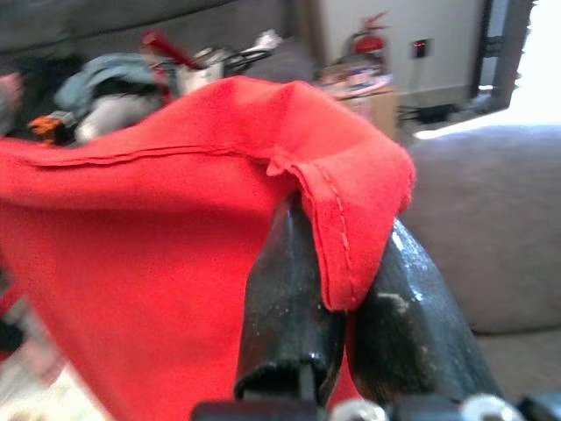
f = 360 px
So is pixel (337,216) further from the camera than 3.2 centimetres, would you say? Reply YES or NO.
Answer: YES
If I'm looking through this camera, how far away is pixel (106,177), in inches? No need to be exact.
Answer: 4 inches
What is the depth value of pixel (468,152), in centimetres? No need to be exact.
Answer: 45 centimetres
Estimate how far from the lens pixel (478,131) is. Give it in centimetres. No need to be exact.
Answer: 49 centimetres
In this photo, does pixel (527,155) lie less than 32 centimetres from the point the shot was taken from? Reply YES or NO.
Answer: NO
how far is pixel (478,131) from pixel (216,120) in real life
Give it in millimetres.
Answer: 500 millimetres
